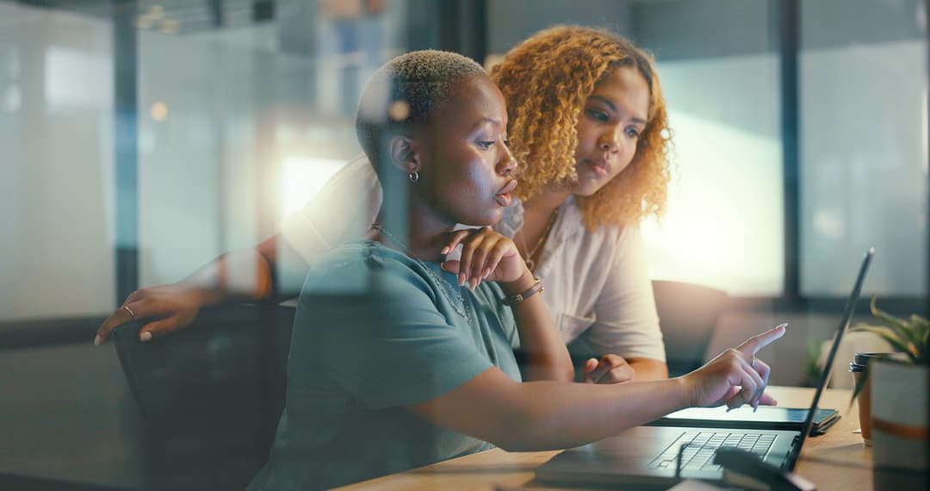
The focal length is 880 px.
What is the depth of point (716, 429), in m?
0.827
